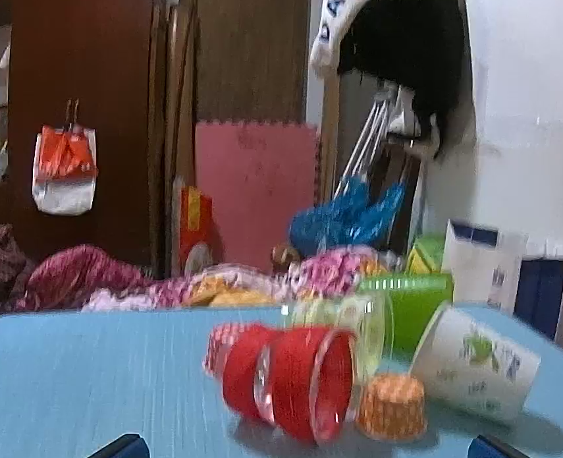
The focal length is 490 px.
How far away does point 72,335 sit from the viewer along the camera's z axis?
386mm

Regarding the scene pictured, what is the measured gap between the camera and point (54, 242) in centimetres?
229.0

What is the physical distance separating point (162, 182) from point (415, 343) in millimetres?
2312

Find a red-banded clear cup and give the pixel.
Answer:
(301, 387)

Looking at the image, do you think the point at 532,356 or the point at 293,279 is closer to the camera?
the point at 532,356

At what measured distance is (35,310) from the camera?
3.488 ft

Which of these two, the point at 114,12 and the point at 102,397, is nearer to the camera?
the point at 102,397

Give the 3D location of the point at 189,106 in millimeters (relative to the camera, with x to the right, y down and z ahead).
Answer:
(-503, -685, 2616)

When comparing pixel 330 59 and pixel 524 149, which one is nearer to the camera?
pixel 524 149

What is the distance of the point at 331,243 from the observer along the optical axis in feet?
5.02

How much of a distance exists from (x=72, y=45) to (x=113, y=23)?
8.90 inches

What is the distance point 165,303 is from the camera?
121.0 centimetres

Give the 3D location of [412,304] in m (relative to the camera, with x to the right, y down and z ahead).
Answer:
(0.104, 0.058, 0.376)

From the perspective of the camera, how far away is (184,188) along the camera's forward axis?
2504 millimetres

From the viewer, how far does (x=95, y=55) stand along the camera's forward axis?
218.3 centimetres

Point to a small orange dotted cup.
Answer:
(393, 408)

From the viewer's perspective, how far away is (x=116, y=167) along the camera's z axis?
7.514 ft

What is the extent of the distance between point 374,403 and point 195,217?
227.5 centimetres

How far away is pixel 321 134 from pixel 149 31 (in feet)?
3.85
